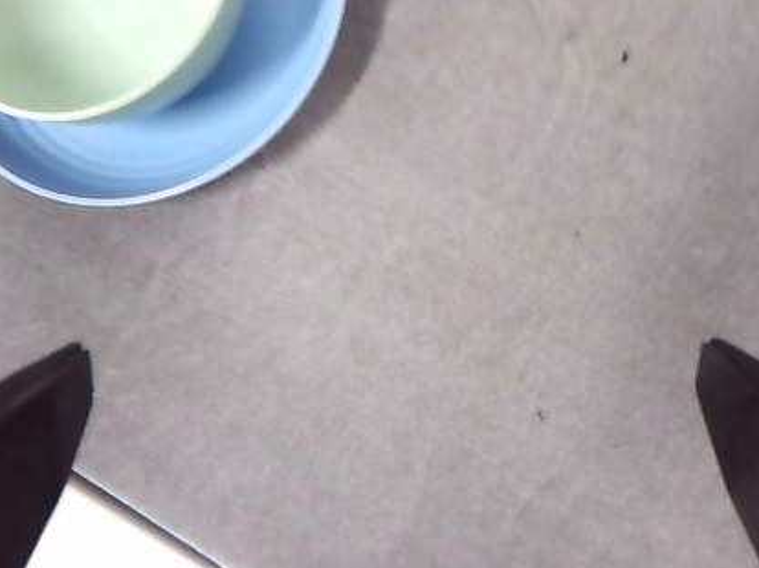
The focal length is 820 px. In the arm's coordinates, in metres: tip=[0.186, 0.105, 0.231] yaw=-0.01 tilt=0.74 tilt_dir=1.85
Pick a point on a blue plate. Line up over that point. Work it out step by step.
Blue plate: at (156, 154)
Where the gripper would land: (529, 421)
Gap right in the picture ~ -0.158 m
Gap up in the picture ~ 0.113 m
Picture right, in the arm's axes = (cos(yaw), sin(yaw)) = (cos(-0.01), sin(-0.01)) = (1.000, -0.010)
Picture up, in the arm's axes = (-sin(yaw), cos(yaw)) = (0.010, 1.000)
Move = gap right * picture right + gap up * picture up = -0.158 * (1.000, -0.010) + 0.113 * (0.010, 1.000) = (-0.157, 0.115) m
Target = tip + move = (0.186, 0.105) + (-0.157, 0.115) = (0.029, 0.220) m
Length of the move = sqrt((-0.157)**2 + 0.115**2) = 0.195 m
Already lined up (within 0.02 m)? 0.195 >= 0.02, so no
